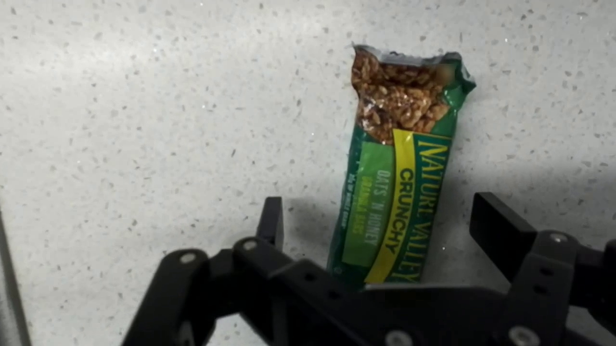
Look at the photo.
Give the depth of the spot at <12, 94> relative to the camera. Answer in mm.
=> That's 177 mm.
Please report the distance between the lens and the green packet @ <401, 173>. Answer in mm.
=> About 142 mm from the camera.
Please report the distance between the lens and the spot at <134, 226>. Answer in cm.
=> Approximately 18.1 cm.
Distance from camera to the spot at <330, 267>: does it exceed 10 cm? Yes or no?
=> Yes.
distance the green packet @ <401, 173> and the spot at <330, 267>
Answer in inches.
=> ~2.1 in
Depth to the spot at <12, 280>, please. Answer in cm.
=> It's 19.2 cm away.
